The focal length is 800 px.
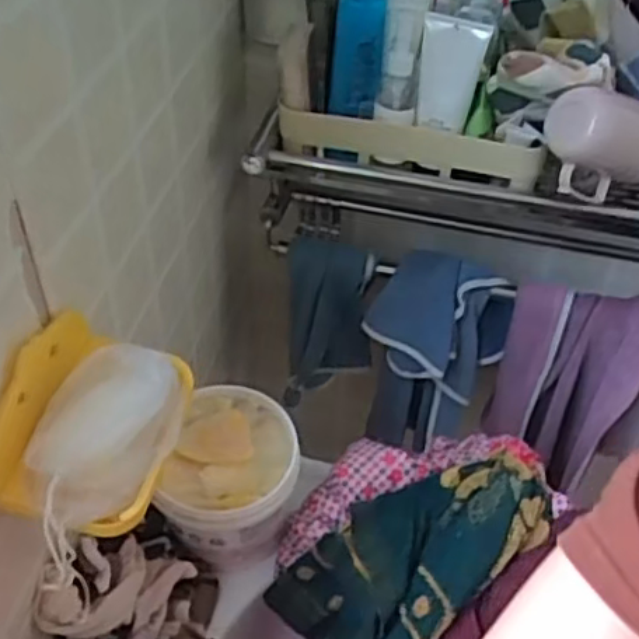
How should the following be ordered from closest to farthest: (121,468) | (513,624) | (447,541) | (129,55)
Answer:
(513,624)
(121,468)
(129,55)
(447,541)

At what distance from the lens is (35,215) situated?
0.486m

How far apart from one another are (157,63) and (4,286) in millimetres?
254

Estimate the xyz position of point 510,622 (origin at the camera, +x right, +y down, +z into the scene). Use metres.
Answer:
(0.089, 0.141, 0.372)

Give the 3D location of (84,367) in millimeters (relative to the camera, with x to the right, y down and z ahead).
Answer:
(-139, 29, 476)

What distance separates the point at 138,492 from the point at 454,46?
1.529 feet

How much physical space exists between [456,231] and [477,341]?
0.119 m

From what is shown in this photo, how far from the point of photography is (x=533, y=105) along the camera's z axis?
2.295 feet

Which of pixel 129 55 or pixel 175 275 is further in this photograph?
pixel 175 275

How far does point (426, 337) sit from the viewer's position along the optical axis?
832 mm

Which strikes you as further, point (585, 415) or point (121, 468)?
point (585, 415)

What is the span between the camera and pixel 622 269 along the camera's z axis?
85.4 centimetres

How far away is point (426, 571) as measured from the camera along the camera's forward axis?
0.628m

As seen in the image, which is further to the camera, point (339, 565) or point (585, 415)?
point (585, 415)

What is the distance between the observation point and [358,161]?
30.17 inches

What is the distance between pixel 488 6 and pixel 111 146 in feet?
1.376

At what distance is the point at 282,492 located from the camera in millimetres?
636

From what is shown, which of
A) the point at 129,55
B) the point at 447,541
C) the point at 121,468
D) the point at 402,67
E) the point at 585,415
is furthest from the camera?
the point at 585,415

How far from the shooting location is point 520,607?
1.225ft

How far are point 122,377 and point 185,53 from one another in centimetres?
33.4

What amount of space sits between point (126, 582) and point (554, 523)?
1.126ft

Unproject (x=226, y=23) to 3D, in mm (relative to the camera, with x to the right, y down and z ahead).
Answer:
(-89, -284, 774)

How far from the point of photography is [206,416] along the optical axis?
672mm
